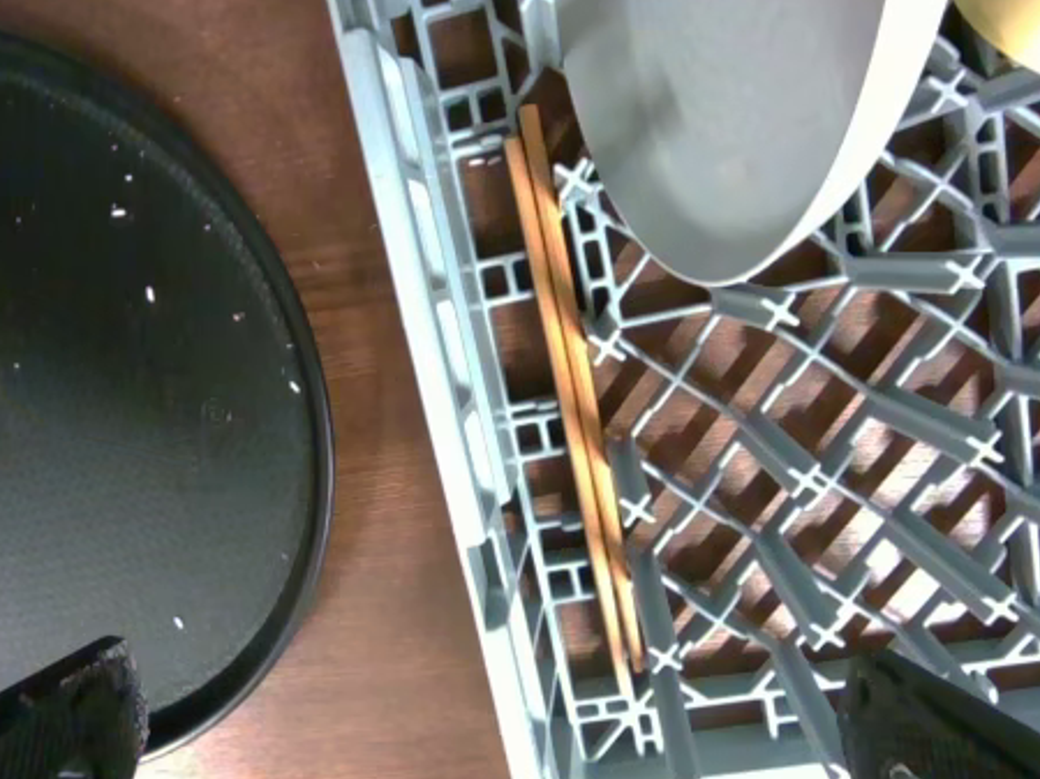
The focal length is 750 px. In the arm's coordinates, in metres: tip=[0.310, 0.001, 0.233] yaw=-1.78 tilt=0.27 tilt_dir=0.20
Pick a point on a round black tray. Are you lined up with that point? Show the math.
Round black tray: pixel (42, 433)
Where the gripper would land: (541, 392)
Error right in the picture ≈ -0.243 m
Error up in the picture ≈ -0.029 m
Picture right, in the arm's axes = (cos(yaw), sin(yaw)) = (cos(-1.78), sin(-1.78)) = (-0.208, -0.978)
Picture up, in the arm's axes = (-sin(yaw), cos(yaw)) = (0.978, -0.208)
Move = error right × picture right + error up × picture up = -0.243 × (-0.208, -0.978) + (-0.029) × (0.978, -0.208) = (0.022, 0.244) m
Goal = tip + move = (0.310, 0.001) + (0.022, 0.244) = (0.332, 0.245) m
Length of the move = √(0.022² + 0.244²) = 0.245 m
Lined up (within 0.02 m)? 0.245 ≥ 0.02, so no
